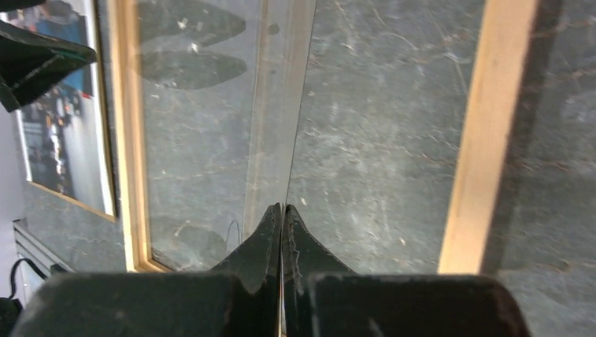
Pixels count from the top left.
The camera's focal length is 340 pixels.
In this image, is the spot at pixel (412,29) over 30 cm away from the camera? No
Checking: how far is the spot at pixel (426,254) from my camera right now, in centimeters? Around 20.0 cm
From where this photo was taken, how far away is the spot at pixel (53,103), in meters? Around 0.460 m
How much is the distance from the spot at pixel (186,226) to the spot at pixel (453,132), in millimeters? Around 256 mm
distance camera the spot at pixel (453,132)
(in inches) Around 7.1 in
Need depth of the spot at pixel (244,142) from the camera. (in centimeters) Around 26.8 cm
